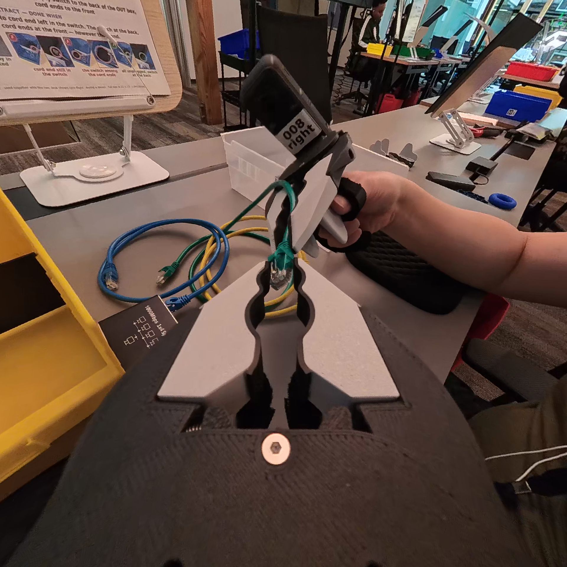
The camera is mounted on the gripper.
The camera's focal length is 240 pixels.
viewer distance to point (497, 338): 48.4 inches
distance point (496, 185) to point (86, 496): 43.3 inches
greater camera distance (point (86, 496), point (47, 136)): point (47, 136)
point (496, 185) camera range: 30.6 inches
